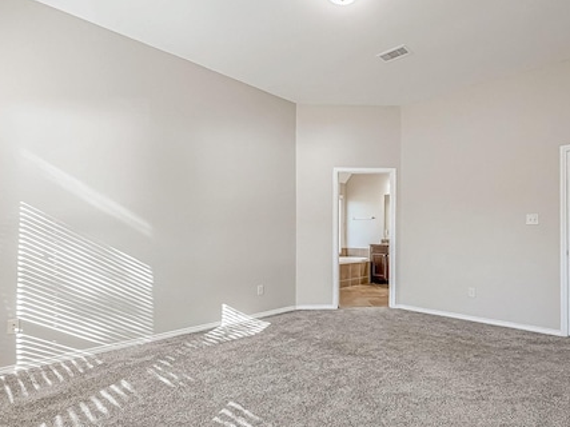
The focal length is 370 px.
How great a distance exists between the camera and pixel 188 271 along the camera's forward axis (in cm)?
396

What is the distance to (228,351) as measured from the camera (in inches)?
128

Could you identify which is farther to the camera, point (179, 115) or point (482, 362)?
point (179, 115)

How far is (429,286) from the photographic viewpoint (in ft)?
15.3

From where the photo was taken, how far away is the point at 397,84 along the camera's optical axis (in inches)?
172

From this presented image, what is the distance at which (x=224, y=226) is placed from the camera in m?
4.32

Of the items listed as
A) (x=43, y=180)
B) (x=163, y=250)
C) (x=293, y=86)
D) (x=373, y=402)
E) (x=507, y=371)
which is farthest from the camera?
(x=293, y=86)

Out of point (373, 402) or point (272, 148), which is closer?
point (373, 402)

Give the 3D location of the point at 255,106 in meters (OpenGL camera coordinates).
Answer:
(-0.34, 1.33, -4.70)

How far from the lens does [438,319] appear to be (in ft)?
13.9

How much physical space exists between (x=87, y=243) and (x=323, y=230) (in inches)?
110

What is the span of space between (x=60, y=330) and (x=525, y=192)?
4.67 m

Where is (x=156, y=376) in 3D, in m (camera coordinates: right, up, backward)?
(-0.91, -1.19, -2.72)

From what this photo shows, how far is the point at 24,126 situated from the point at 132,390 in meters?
2.16

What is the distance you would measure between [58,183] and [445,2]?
11.1 ft

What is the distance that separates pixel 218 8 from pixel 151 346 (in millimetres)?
2964

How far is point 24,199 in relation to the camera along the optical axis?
3038 millimetres

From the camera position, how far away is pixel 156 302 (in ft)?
12.1

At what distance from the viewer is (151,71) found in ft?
12.5

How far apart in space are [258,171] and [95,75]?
193 centimetres

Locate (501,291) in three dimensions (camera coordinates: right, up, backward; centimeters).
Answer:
(250, -90, -393)

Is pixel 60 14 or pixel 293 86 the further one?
pixel 293 86

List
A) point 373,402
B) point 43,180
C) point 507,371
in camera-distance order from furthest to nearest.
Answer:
point 43,180 → point 507,371 → point 373,402
